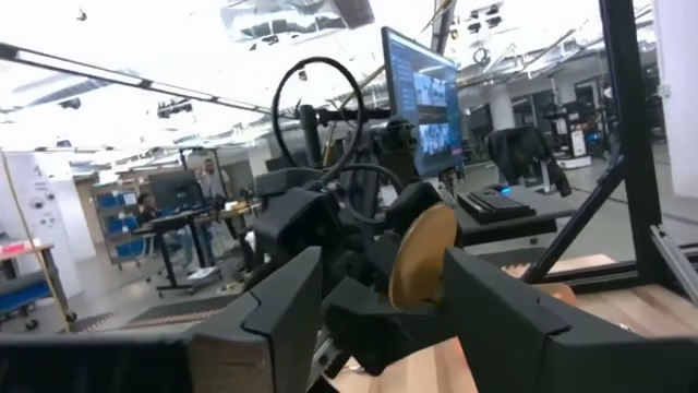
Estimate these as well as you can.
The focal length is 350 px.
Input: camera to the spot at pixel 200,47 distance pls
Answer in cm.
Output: 402.9
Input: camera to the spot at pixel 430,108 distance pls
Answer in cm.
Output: 114.8
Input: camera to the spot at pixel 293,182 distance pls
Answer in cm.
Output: 30.8
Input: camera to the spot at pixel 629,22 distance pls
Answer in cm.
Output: 56.5
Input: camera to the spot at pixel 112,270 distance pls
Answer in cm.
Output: 512.8
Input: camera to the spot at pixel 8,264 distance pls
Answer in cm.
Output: 356.7
